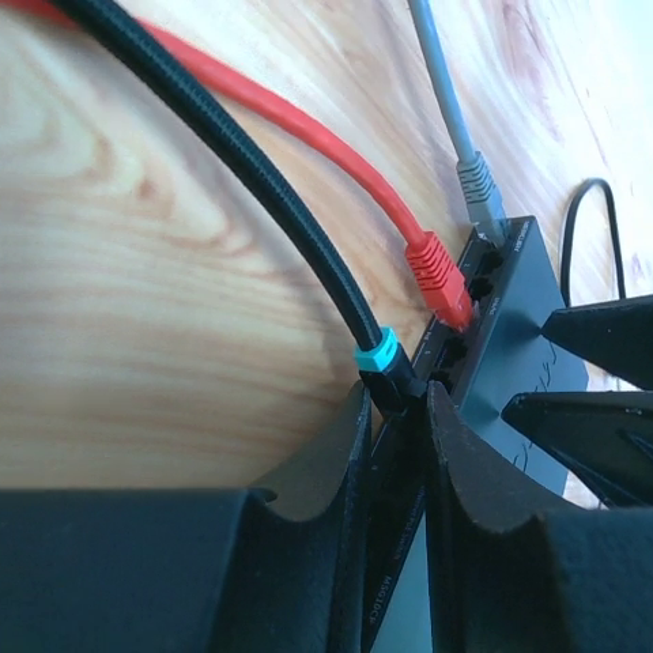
The picture puts the red plug located at (440, 279) at a depth of 16 cm.
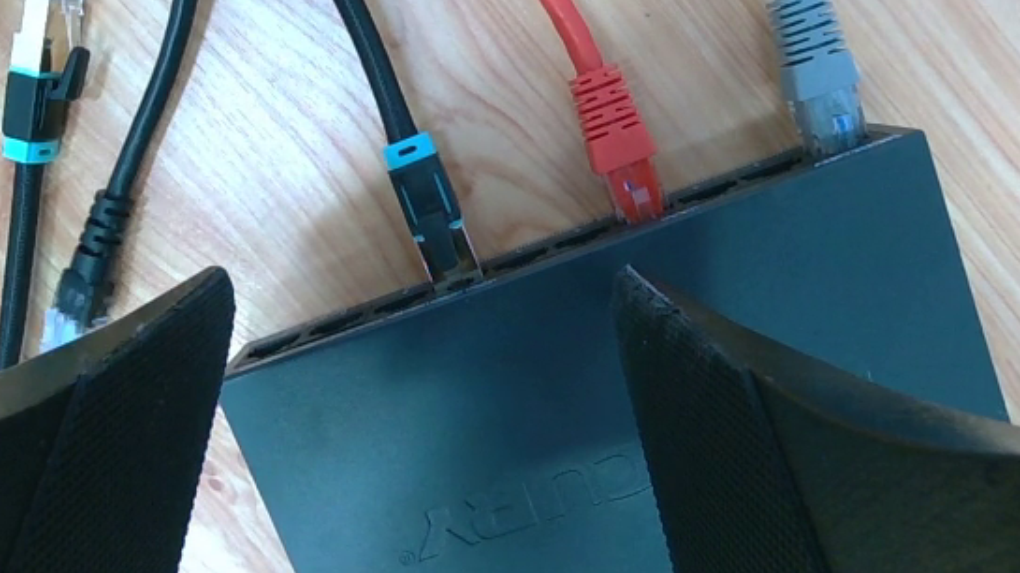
The picture puts the red plug located at (620, 145) at a depth of 15 cm.
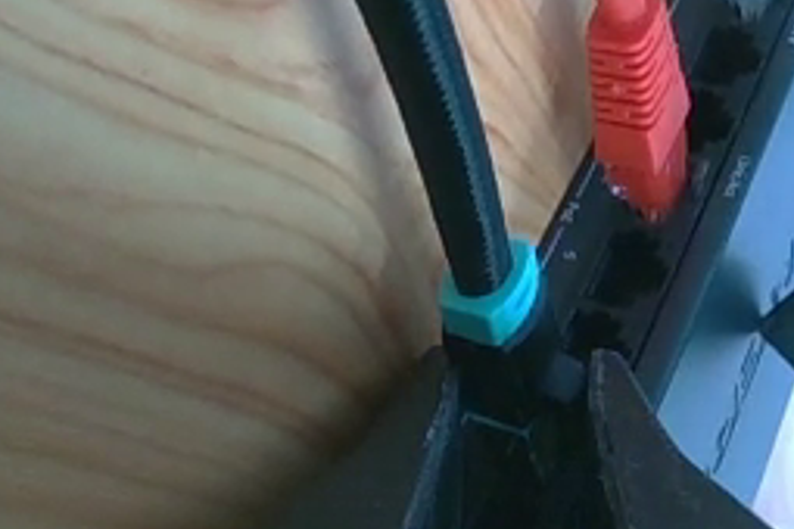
The picture puts the teal-booted plug located at (493, 315) at a depth of 13 cm.
